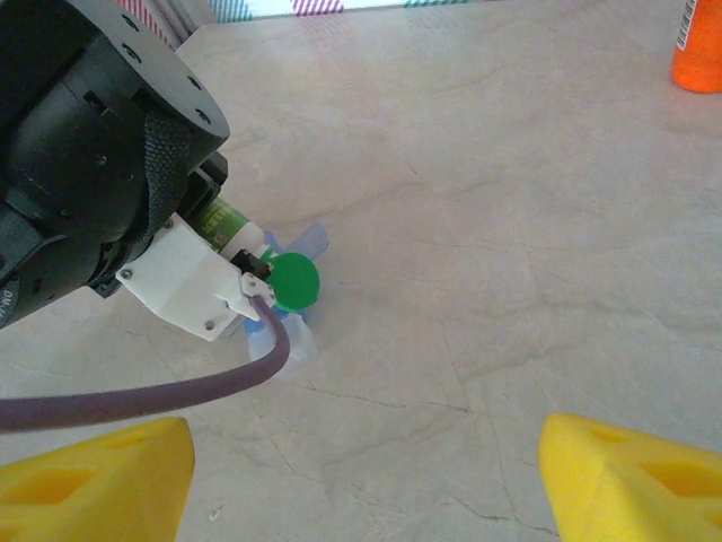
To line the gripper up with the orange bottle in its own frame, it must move 0.072 meters up.
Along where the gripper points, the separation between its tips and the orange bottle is 0.266 meters.
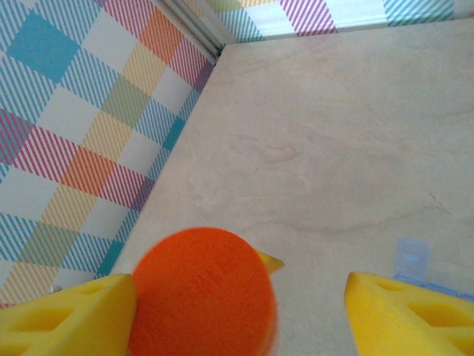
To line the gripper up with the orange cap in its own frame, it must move 0.001 meters down.
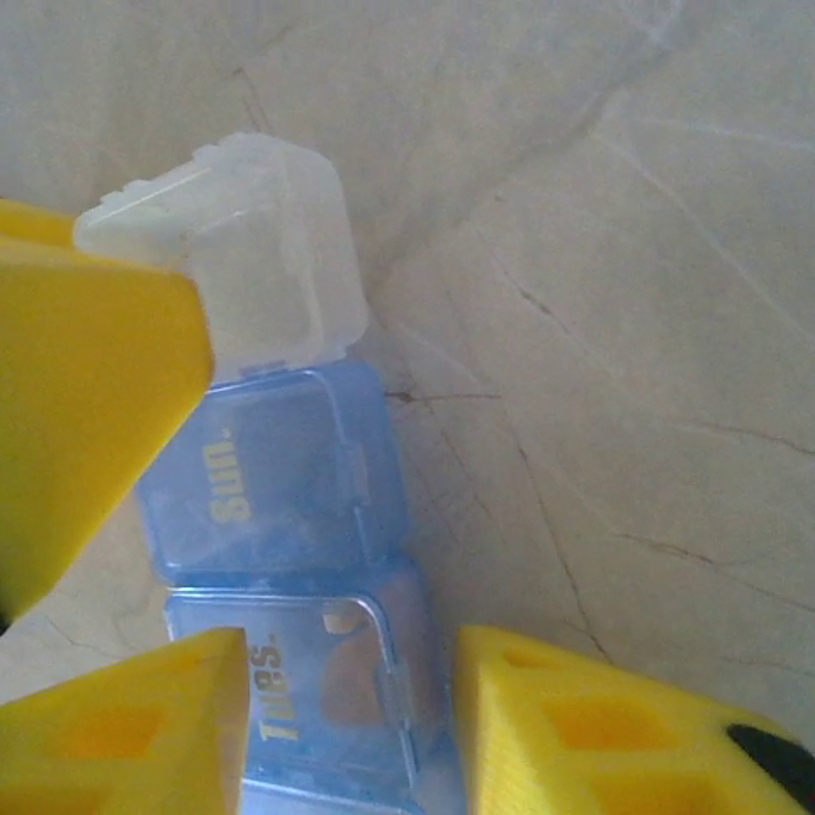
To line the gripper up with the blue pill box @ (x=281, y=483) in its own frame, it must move 0.021 meters up.
